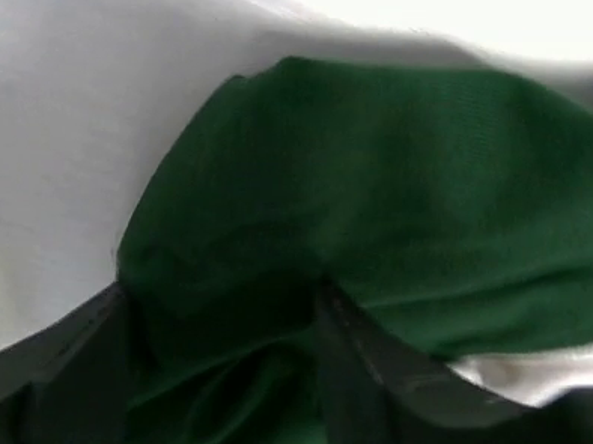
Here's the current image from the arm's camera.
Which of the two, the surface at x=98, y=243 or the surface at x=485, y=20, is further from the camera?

surface at x=98, y=243

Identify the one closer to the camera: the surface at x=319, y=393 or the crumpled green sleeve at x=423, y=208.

surface at x=319, y=393

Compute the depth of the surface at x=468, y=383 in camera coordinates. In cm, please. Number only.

8.5

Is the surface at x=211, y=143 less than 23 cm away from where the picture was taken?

Yes.

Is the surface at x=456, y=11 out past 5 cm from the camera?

Yes.

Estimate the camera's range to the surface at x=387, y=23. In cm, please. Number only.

12.3

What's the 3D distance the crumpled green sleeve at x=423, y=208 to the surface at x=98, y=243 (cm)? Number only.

8.1

